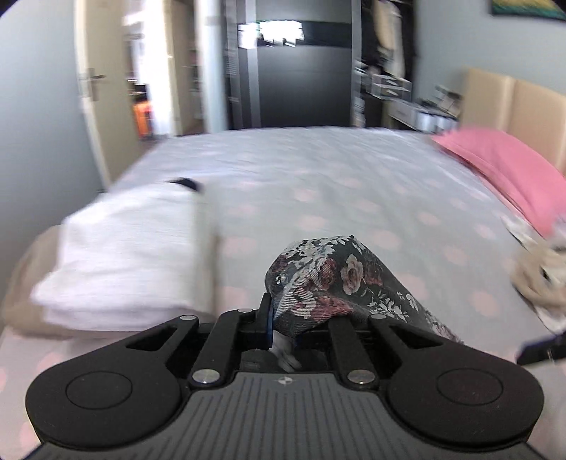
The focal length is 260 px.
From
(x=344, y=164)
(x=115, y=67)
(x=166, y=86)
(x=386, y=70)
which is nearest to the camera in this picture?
(x=344, y=164)

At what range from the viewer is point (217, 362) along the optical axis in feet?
0.216

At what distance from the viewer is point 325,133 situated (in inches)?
49.32

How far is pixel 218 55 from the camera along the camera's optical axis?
178.5 centimetres

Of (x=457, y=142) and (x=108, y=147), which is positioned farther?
(x=108, y=147)

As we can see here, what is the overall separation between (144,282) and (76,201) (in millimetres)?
1650

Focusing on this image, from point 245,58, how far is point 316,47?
0.607 meters

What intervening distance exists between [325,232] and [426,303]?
0.880 feet

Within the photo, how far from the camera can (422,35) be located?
1.624 metres

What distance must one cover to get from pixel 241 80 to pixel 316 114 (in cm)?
72.2

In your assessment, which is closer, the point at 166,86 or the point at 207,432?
the point at 207,432

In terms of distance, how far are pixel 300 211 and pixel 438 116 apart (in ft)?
4.870

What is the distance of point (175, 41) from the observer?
261.1cm

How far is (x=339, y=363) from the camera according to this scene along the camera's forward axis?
6.6 cm

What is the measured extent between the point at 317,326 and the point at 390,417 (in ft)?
0.183

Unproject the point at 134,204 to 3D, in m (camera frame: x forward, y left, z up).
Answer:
(0.418, 0.272, 0.058)

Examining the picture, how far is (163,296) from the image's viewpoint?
0.299m

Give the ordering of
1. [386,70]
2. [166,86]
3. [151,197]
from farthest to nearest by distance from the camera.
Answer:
[166,86] > [386,70] > [151,197]

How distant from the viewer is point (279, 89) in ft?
6.648

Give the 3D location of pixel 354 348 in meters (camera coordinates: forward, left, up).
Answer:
(0.073, -0.021, -0.034)

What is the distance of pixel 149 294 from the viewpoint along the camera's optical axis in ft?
0.965

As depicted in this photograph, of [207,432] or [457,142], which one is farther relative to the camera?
[457,142]

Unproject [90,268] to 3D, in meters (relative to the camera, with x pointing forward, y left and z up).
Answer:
(0.303, 0.283, -0.044)
